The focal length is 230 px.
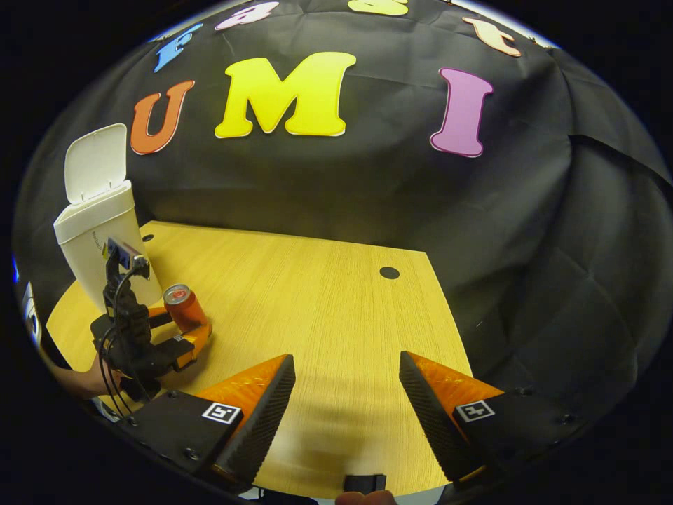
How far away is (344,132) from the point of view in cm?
44.8

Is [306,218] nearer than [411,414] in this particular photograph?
No

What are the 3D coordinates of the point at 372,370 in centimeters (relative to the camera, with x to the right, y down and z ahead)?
(5.9, 22.6, 32.6)

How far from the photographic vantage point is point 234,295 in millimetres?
454

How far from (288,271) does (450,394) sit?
506 millimetres

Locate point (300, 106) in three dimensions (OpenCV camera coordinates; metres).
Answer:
(-0.089, -0.387, 0.411)

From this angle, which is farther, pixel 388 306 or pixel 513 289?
pixel 513 289

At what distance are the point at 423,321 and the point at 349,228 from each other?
1.146 ft

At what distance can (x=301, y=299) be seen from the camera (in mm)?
472

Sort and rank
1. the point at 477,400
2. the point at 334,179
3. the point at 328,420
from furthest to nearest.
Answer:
1. the point at 334,179
2. the point at 328,420
3. the point at 477,400

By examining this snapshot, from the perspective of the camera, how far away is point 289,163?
0.506m

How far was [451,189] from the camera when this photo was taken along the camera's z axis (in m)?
0.507

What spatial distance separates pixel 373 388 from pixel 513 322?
63.5cm

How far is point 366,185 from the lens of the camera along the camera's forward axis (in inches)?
21.04

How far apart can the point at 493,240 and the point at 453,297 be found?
0.285 meters

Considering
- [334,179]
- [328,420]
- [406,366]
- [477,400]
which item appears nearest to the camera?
[477,400]

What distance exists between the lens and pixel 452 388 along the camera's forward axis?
8.3 centimetres

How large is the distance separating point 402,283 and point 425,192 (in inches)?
10.75

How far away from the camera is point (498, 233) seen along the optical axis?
544mm

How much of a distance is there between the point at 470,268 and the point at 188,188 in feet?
3.111

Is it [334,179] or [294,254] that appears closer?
[334,179]

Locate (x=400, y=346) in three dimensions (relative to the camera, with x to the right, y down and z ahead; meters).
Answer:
(0.119, 0.200, 0.373)

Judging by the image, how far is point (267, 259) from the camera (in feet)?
1.917
